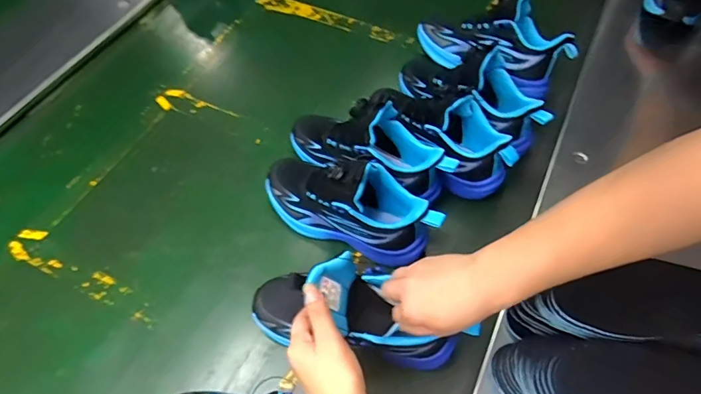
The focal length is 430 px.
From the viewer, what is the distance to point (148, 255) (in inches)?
22.48

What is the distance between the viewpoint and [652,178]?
28.5 centimetres

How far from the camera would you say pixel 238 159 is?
646 millimetres

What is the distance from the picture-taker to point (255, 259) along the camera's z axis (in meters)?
0.567

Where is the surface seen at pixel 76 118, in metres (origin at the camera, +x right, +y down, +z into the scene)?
(-0.468, -0.134, 0.728)

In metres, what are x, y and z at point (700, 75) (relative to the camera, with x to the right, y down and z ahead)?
(0.998, -0.346, 1.218)

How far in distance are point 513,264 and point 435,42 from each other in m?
0.472

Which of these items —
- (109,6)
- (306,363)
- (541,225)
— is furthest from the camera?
(109,6)

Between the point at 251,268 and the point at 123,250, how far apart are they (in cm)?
17.8

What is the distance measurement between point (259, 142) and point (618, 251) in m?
0.509

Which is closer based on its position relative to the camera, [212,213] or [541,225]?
[541,225]

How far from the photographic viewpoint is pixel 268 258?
56.8 centimetres

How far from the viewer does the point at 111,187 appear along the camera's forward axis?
2.084ft

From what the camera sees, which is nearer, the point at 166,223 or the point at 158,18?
the point at 166,223

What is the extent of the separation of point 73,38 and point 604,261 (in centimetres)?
97.1

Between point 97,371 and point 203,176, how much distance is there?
28.3cm

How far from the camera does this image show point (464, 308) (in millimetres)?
350

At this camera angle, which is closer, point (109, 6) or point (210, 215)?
point (210, 215)

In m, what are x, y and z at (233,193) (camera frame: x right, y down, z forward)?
(-0.169, -0.005, 0.617)

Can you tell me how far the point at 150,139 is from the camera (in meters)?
0.688

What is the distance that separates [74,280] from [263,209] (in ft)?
0.853

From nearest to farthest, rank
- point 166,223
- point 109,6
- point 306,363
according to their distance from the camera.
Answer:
point 306,363, point 166,223, point 109,6

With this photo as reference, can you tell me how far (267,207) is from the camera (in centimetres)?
59.9
